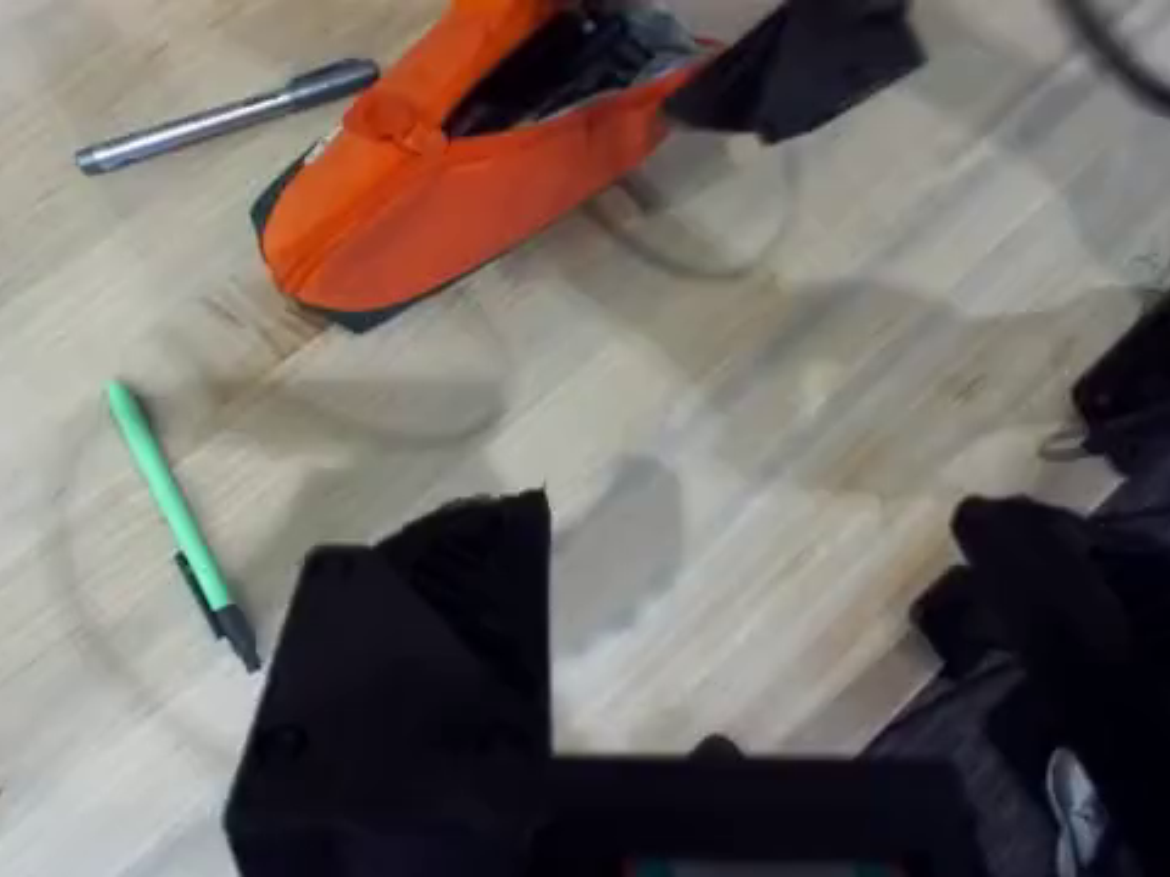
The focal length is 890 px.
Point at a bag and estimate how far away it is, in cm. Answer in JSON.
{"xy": [449, 181], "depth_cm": 36.5}
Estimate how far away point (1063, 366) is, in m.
0.541
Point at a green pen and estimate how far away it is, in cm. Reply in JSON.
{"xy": [176, 517], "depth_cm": 40.0}
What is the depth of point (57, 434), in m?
0.395
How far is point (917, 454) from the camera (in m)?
0.512
